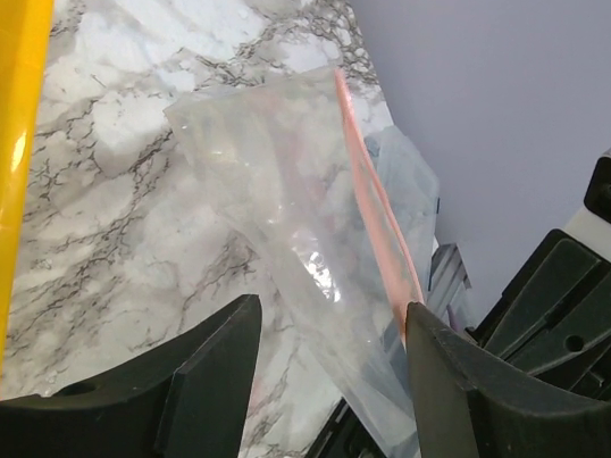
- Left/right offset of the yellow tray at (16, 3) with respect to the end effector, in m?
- I'd say 0.163 metres to the left.
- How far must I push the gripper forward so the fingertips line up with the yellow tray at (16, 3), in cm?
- Something like 16.2 centimetres.
